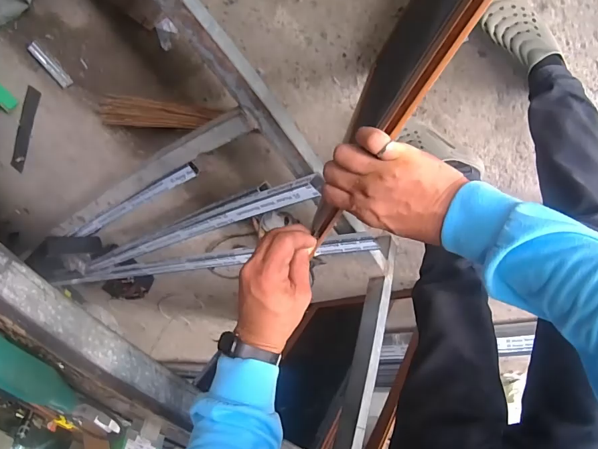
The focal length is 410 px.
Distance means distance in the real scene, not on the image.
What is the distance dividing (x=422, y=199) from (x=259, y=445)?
0.984 feet

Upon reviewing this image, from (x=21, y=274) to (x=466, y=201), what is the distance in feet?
1.471

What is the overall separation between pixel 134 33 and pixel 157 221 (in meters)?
0.775

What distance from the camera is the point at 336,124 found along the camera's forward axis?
989mm

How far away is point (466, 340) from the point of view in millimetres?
549

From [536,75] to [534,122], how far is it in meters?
0.108

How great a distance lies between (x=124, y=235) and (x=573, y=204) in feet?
5.166

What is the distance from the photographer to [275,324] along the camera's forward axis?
1.411 feet

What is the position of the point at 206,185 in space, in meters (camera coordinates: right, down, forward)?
(-0.303, -0.131, 1.329)

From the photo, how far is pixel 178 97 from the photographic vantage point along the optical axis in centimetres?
104.6

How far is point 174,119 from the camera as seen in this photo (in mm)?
1088

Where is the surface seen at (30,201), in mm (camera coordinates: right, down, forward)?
(-1251, -154, 1636)

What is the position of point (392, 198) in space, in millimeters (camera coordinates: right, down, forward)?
(80, -23, 352)

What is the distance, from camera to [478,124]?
0.875 m

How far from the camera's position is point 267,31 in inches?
33.62

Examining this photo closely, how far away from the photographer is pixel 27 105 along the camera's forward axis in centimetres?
115.6

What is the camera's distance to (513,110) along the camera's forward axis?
812 millimetres
